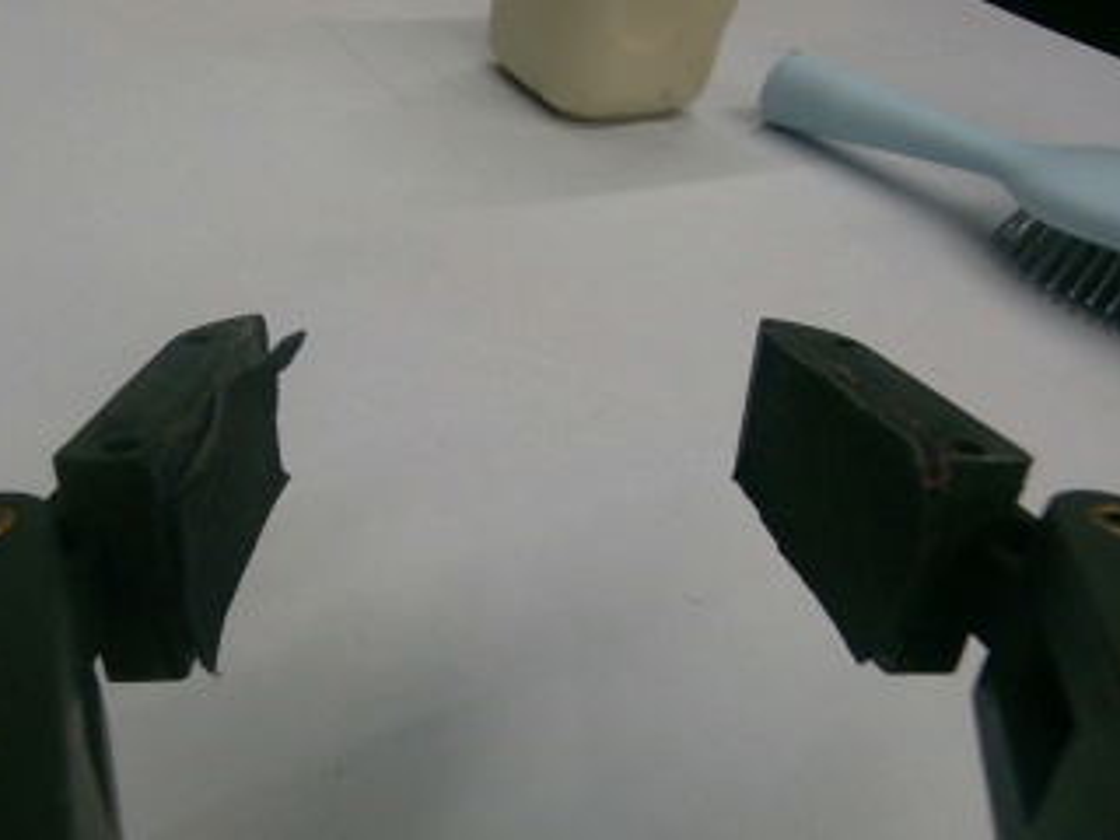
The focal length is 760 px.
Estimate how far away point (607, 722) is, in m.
0.135
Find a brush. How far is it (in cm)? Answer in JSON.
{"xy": [1079, 187], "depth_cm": 25.8}
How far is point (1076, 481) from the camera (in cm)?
20.0
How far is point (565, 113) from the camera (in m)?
0.316
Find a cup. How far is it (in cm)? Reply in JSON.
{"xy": [607, 54], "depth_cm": 29.1}
